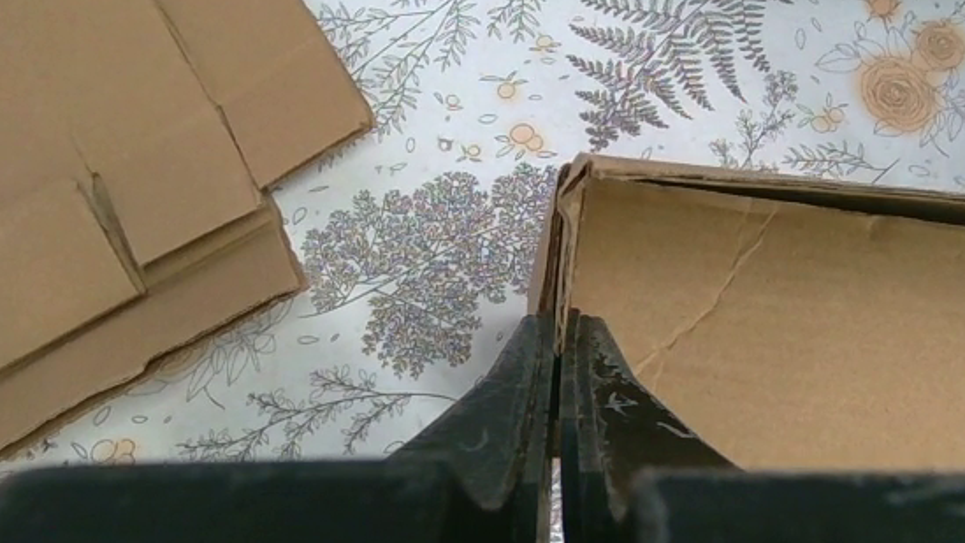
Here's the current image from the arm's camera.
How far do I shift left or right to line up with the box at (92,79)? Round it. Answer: 22 cm to the left
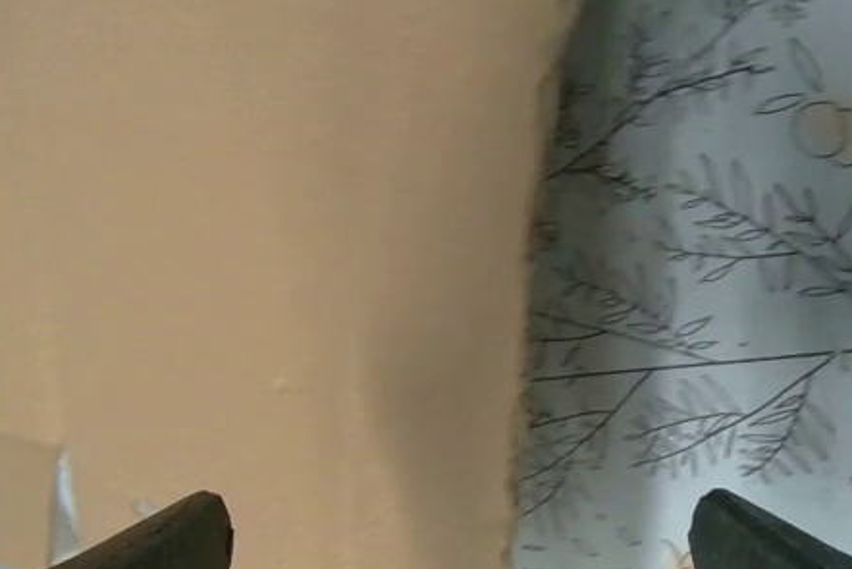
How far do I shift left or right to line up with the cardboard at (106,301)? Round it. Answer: 12 cm to the left
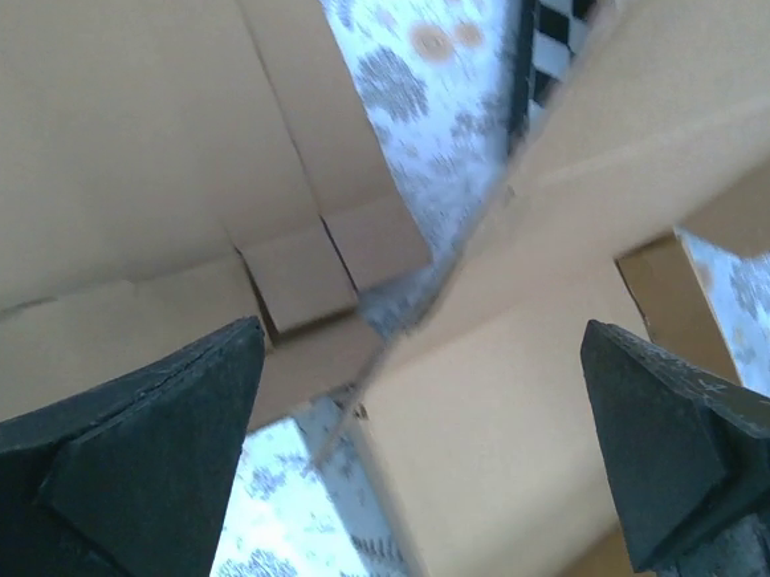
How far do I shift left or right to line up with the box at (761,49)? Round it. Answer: 10 cm to the right
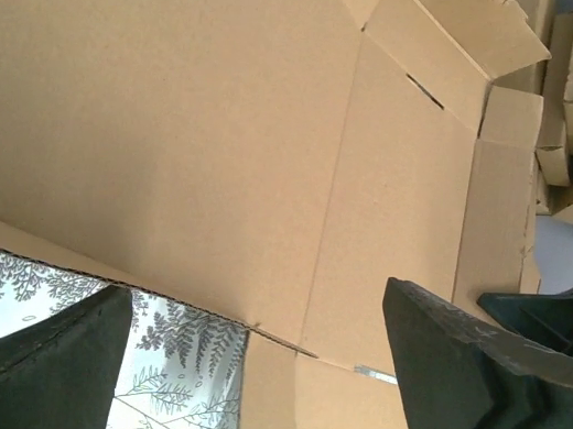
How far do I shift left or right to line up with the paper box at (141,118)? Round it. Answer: 6 cm to the left
